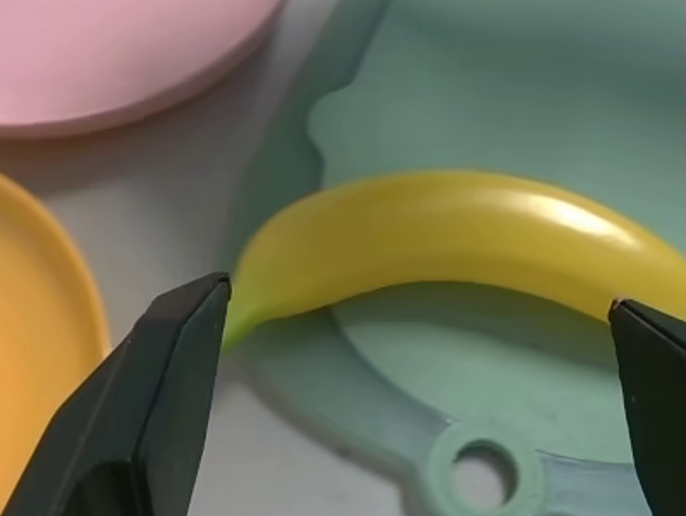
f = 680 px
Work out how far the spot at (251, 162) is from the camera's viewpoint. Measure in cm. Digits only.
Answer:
26.6
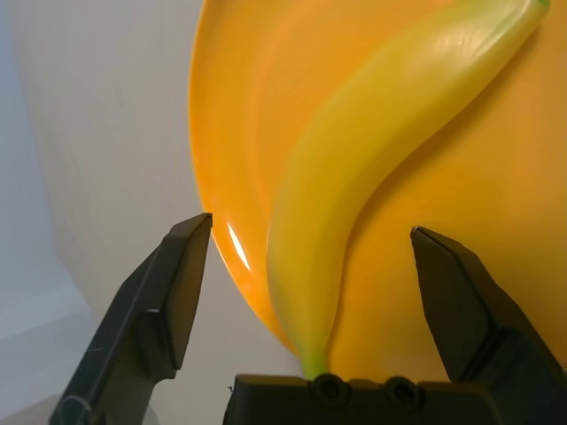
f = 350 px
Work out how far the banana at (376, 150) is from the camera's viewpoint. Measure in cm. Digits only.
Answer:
10.2
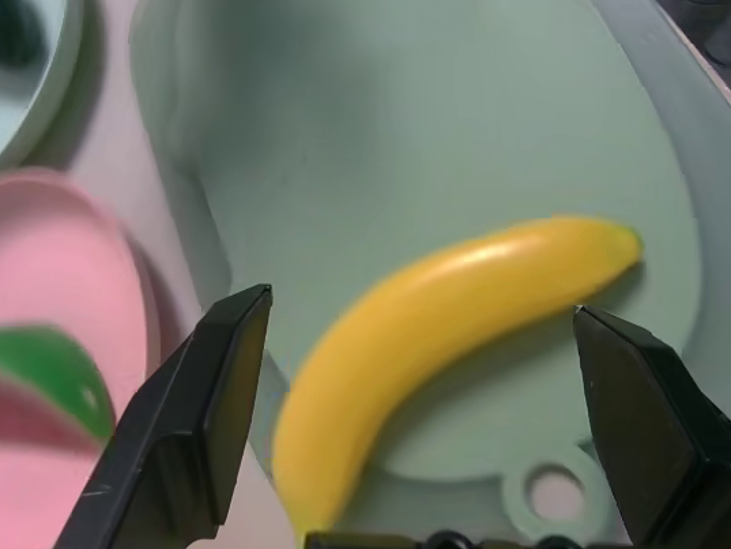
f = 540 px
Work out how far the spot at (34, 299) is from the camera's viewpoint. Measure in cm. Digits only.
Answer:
30.7
